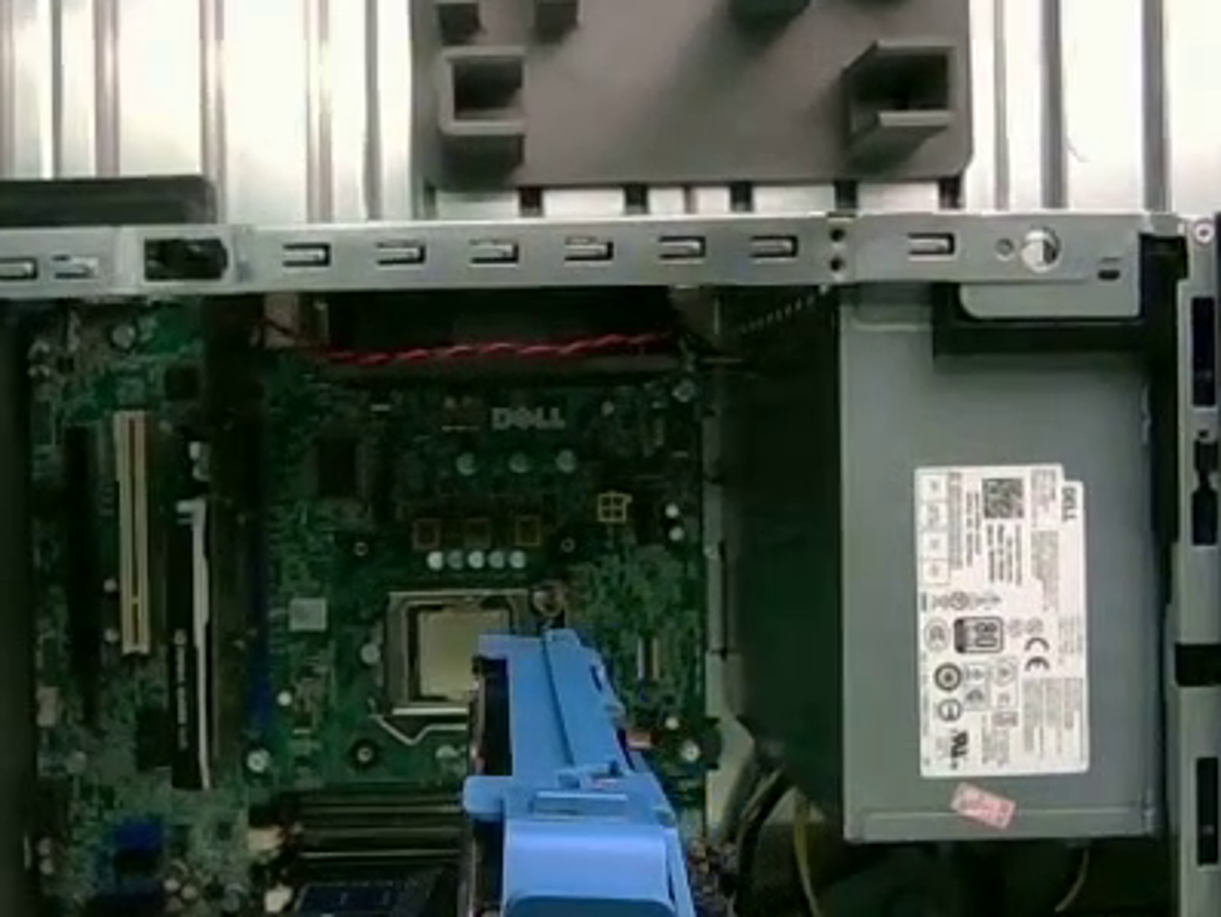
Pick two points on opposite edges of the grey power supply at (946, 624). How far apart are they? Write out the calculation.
True span ~ 12.1 cm
Edge pixels: (939, 355), (953, 839)
Span in pixels = sqrt((953 - 939)**2 + (839 - 355)**2) = 484 px
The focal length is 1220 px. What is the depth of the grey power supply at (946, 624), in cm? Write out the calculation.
Depth = focal length * true span / span in pixels = 1220 * 12.1 / 484 = 30.5 cm
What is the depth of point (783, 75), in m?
0.449
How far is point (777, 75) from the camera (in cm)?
44.9
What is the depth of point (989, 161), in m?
0.457
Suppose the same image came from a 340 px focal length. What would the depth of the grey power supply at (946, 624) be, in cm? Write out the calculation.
Depth = focal length * true span / span in pixels = 340 * 12.1 / 484 = 8.5 cm
